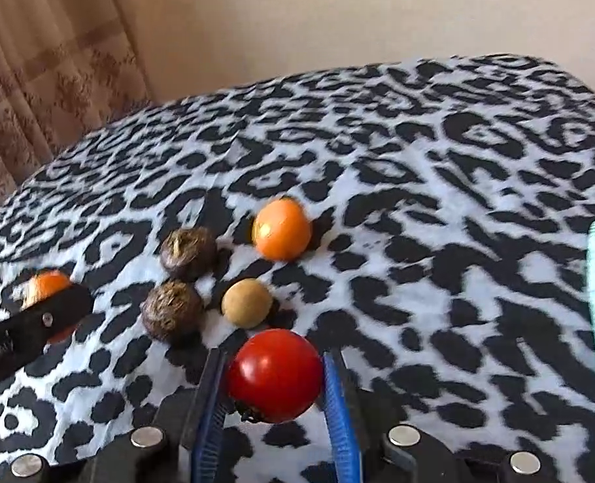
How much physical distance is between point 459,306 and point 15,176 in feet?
2.824

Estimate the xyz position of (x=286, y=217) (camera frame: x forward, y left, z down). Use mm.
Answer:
(248, 7, -15)

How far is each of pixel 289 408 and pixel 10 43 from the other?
3.395 ft

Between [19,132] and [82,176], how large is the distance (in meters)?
0.436

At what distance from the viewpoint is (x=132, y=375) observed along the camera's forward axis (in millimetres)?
214

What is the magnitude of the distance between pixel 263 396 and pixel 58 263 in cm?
29.4

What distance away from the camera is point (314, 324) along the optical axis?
0.710 feet

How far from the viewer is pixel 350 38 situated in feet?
3.345

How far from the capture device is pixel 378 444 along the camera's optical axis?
0.074 m

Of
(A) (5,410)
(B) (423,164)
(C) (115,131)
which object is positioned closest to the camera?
(A) (5,410)

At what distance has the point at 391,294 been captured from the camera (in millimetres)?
219

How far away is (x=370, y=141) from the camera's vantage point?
0.340m

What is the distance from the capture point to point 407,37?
3.208 ft

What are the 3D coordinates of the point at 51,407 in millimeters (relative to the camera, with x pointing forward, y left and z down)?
(203, 154, 104)

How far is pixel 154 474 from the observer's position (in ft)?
0.213

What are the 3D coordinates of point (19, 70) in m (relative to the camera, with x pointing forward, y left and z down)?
(0.736, 0.659, -0.426)

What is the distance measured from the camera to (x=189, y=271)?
259 millimetres

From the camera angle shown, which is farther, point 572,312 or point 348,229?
point 348,229

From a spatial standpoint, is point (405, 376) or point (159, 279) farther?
point (159, 279)

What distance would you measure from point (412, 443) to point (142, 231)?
0.961 ft

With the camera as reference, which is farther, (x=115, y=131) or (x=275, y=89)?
(x=115, y=131)

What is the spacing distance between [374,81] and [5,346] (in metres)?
0.449

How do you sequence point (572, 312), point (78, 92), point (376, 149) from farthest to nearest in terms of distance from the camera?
1. point (78, 92)
2. point (376, 149)
3. point (572, 312)
